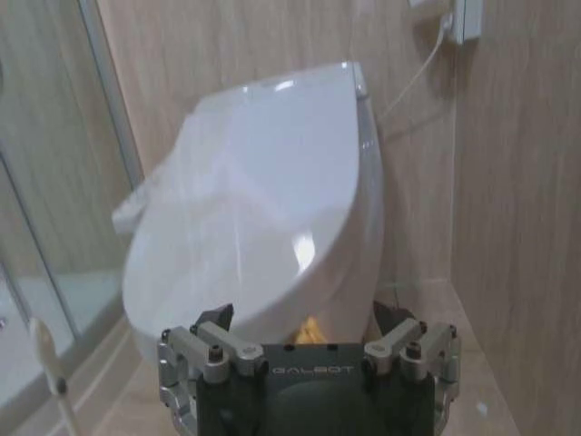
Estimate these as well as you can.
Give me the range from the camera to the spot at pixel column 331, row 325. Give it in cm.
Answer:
Approximately 35.7 cm
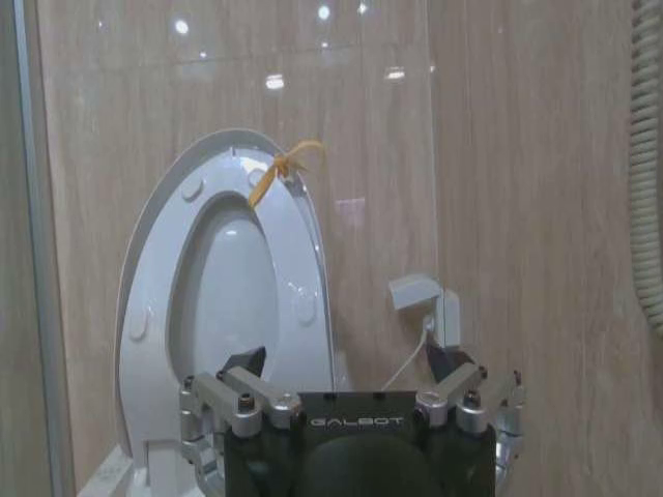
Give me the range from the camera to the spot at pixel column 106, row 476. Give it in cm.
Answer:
Approximately 63.6 cm
